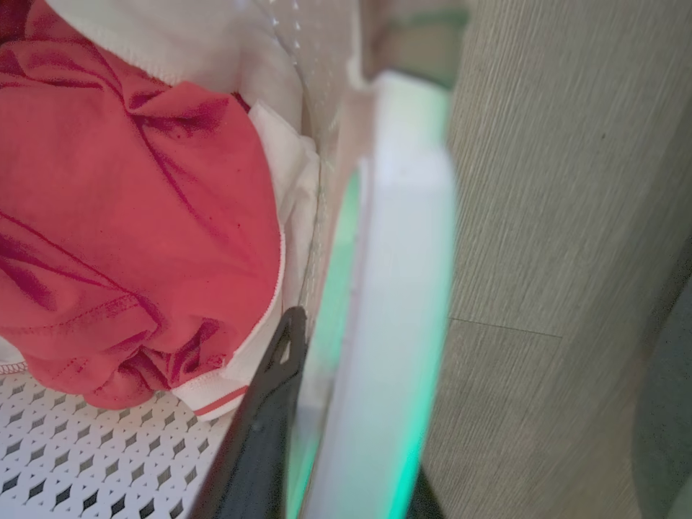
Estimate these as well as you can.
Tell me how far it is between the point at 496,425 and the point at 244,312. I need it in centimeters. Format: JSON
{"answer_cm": 23.3}

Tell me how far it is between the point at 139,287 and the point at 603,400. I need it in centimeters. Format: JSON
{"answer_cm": 31.7}

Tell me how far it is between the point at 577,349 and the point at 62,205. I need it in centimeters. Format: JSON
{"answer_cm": 30.4}

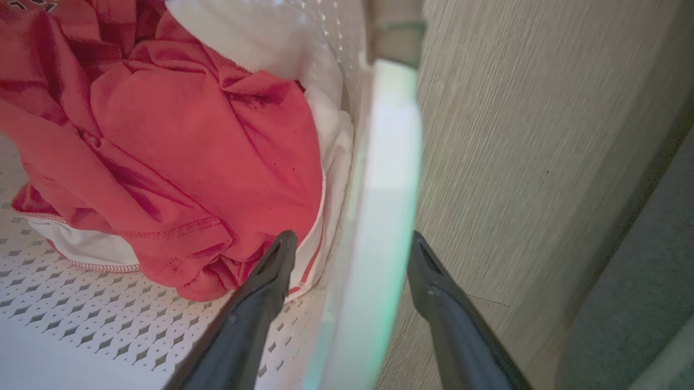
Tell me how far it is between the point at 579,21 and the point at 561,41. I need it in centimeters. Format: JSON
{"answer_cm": 1.7}

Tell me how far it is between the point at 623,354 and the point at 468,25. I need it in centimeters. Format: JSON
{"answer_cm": 22.5}

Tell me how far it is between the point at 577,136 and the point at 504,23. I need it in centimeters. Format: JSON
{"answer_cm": 9.9}

